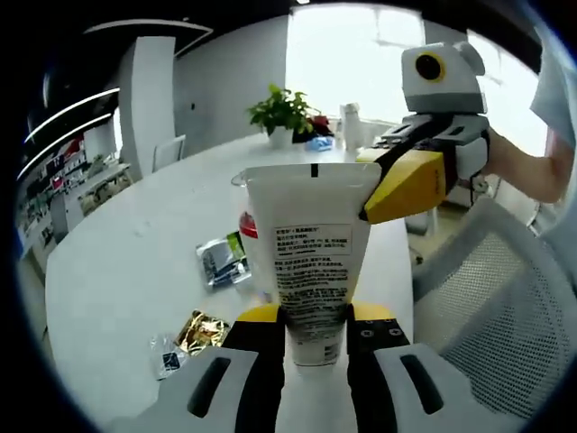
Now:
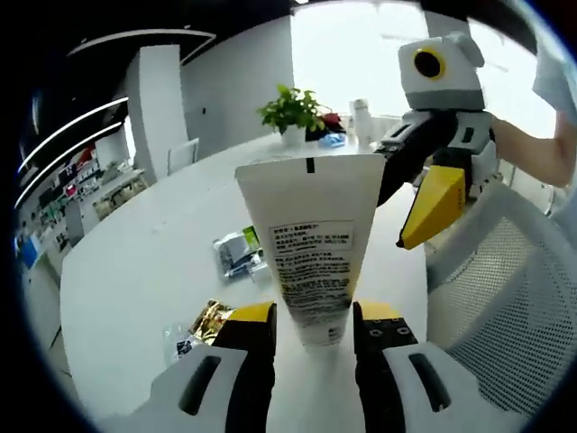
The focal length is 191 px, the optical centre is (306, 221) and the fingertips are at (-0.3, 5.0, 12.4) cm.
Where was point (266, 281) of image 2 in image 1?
[250, 293]
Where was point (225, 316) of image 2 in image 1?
[210, 327]
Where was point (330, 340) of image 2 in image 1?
[326, 359]
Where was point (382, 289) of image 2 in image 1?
[370, 296]
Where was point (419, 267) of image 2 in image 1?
[405, 278]
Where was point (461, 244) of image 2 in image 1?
[447, 257]
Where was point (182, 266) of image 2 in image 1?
[165, 272]
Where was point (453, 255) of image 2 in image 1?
[440, 268]
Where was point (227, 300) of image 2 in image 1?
[211, 311]
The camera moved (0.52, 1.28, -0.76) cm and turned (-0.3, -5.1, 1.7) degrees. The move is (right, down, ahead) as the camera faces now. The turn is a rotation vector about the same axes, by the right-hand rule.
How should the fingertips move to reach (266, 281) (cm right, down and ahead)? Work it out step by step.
In image 1: (250, 293)
Lens distortion: too large to triangulate
Estimated depth: about 25.2 cm
Right of the camera: about -5.6 cm
Down from the camera: about 8.4 cm
Offset = (right, down, depth) - fingertips = (-5.6, 8.4, 25.2) - (-0.3, 5.0, 12.4) = (-5.3, 3.4, 12.8) cm
Is that point where the fingertips would close? no
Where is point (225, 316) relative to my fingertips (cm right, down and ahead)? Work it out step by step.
In image 1: (210, 327)
Lens distortion: too large to triangulate
Estimated depth: about 20.2 cm
Right of the camera: about -10.1 cm
Down from the camera: about 11.8 cm
Offset = (right, down, depth) - fingertips = (-10.1, 11.8, 20.2) - (-0.3, 5.0, 12.4) = (-9.8, 6.8, 7.8) cm
Is that point where the fingertips would close? no
